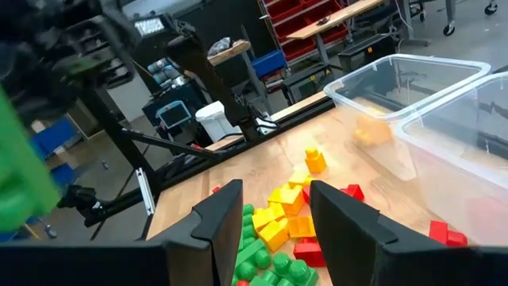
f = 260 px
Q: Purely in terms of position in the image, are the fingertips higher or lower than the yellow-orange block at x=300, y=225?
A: higher
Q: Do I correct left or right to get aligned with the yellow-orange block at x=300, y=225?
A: right
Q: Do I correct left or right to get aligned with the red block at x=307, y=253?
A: right
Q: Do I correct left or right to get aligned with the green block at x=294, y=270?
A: right
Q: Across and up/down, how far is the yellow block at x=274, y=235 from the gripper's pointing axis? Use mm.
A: right by 22 millimetres; down by 249 millimetres
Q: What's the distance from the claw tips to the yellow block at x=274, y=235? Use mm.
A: roughly 364 millimetres
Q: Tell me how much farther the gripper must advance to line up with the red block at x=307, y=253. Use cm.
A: roughly 21 centimetres
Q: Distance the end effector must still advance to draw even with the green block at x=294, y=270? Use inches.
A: roughly 7 inches
